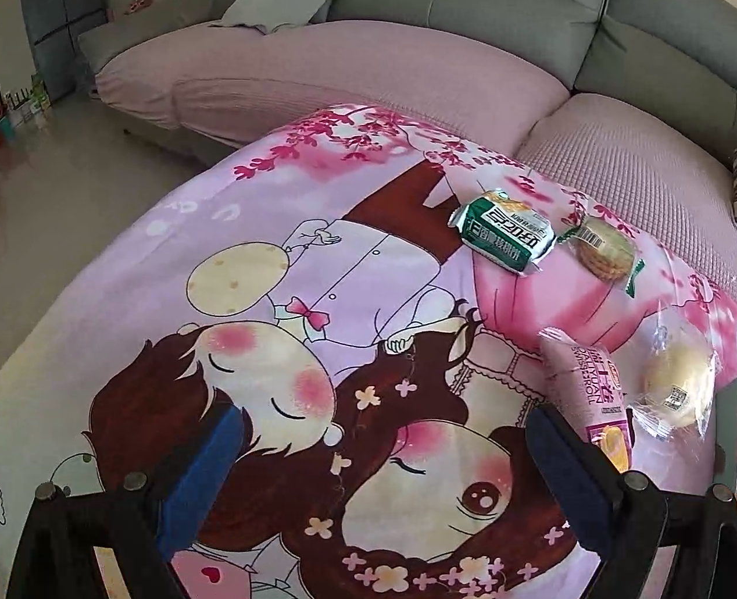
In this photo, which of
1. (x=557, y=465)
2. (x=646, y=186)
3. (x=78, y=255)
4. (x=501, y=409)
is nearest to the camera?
(x=557, y=465)

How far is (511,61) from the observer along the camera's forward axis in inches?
24.55

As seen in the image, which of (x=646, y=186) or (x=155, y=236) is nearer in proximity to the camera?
(x=155, y=236)

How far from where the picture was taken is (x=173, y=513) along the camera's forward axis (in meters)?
0.061

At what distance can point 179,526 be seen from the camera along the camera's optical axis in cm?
6.2

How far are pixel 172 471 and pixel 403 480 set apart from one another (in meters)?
0.126

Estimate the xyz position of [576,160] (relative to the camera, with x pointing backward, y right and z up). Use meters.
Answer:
(-0.371, 0.261, 0.177)

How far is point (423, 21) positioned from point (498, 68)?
0.331m

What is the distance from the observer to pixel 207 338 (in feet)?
0.645

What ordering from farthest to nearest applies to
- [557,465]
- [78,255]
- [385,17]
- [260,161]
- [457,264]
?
1. [78,255]
2. [385,17]
3. [260,161]
4. [457,264]
5. [557,465]

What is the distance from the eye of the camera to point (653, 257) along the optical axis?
0.261m

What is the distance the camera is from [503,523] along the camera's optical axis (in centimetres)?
15.0

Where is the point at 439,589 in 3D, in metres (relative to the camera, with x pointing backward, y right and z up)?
(-0.130, 0.033, -0.142)

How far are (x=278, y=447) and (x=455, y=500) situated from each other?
96 millimetres

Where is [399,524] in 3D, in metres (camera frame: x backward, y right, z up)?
(-0.152, 0.015, -0.112)

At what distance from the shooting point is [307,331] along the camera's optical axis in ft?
0.666

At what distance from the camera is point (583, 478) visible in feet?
0.225

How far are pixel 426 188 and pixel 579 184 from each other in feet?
0.687

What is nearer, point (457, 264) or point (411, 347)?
point (411, 347)

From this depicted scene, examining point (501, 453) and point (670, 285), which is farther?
point (670, 285)

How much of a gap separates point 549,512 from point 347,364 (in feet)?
0.468

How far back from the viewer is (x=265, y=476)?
0.161 meters

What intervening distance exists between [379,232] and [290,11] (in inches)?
39.63
